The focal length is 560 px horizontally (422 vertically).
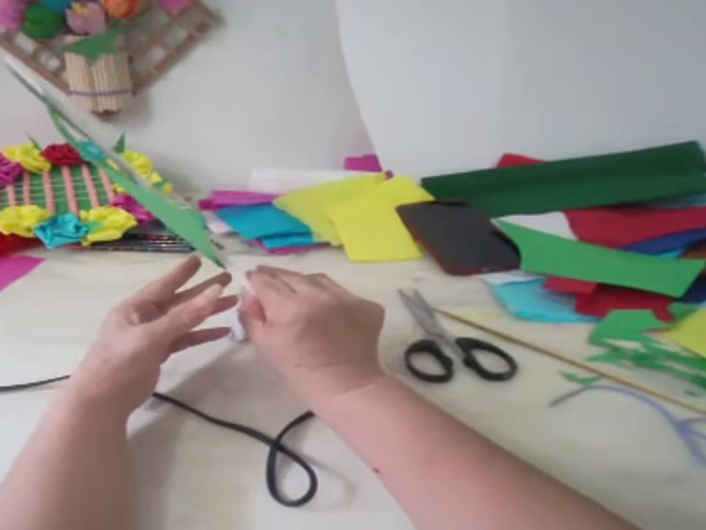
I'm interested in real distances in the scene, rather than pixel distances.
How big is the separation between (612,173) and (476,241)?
0.174 metres

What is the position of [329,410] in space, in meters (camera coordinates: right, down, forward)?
(-0.014, 0.105, 0.309)

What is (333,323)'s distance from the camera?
317 mm

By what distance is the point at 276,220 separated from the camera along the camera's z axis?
2.145ft

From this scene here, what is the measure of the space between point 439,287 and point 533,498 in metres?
0.320

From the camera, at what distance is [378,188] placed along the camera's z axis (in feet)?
2.346

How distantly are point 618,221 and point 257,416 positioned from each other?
0.450m

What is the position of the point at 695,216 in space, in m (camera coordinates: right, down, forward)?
(0.294, -0.055, 0.632)

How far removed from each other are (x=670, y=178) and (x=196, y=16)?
1.846ft

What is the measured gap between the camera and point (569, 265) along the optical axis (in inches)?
22.61

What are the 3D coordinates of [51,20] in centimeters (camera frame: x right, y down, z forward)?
(-33.9, -37.5, 59.6)

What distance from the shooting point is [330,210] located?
674mm

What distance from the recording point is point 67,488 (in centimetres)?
23.6

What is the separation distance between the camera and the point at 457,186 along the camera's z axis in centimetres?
71.4

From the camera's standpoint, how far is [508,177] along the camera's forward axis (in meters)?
0.709

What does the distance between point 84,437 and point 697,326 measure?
0.442 metres

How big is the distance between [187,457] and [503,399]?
0.213 m

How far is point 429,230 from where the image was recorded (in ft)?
2.165
